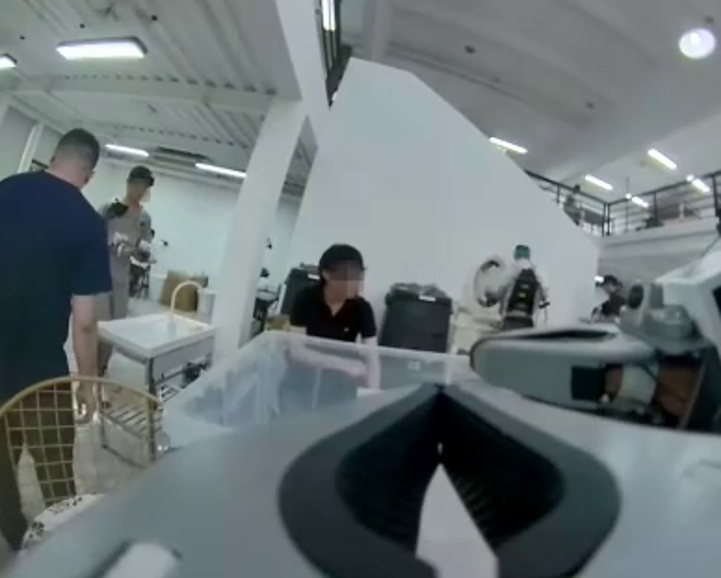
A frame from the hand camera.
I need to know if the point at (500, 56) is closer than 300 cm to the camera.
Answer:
No.
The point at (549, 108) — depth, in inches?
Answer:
176.2 in.
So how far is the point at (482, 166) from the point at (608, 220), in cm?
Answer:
406.4 cm.
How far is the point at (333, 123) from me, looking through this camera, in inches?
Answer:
115.1 in.
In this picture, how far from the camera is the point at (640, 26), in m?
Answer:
1.841 m.
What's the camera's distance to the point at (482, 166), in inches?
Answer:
118.3 in.
